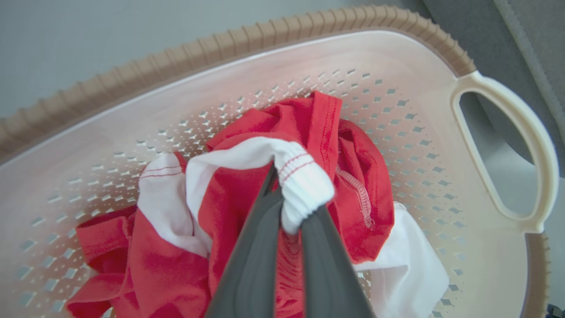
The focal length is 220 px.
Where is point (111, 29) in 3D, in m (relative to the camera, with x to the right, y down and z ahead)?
(-0.155, -0.111, 0.187)

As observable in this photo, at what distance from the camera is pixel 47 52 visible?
165 mm

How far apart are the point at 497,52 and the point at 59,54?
0.465 metres

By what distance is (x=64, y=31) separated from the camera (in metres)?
0.171

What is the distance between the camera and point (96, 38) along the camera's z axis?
18.1cm

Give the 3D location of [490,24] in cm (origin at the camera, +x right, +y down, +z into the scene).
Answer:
(25.3, -15.6, 24.7)

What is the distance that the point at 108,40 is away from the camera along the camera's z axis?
0.185 m

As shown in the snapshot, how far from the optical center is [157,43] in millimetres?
202

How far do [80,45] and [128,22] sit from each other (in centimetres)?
4.5

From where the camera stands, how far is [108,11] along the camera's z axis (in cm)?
18.9

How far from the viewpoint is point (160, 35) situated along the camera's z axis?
0.203 m

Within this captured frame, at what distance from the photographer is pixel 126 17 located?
194mm

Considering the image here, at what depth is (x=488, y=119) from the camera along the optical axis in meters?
0.324

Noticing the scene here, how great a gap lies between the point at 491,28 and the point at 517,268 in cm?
27.2

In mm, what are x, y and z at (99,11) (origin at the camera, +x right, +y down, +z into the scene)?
(-166, -129, 186)
